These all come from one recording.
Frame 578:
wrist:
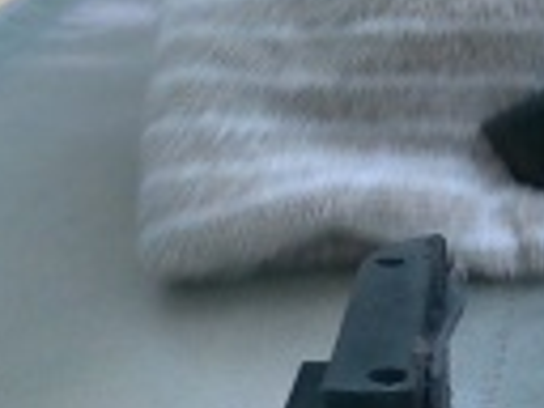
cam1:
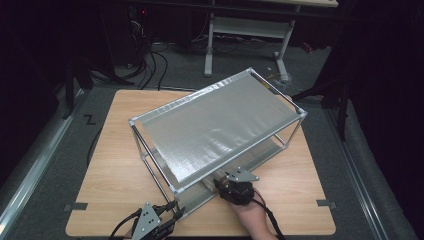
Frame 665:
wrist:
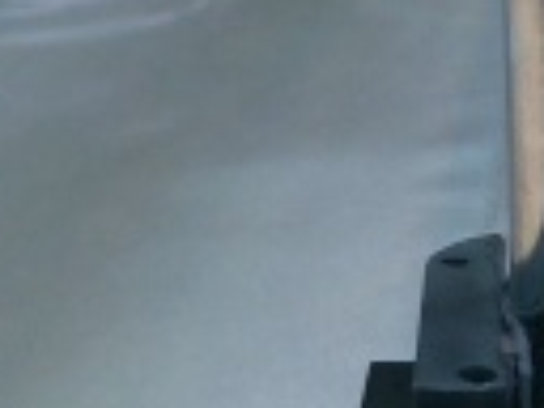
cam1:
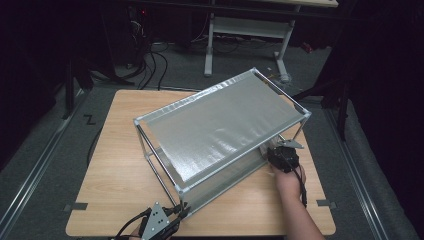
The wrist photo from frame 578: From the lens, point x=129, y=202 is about 11.9 in away.
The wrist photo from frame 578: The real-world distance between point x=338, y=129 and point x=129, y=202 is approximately 3.2 in.
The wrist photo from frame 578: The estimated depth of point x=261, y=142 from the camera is 10.0 in.
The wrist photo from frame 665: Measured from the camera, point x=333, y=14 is 15.0 in away.
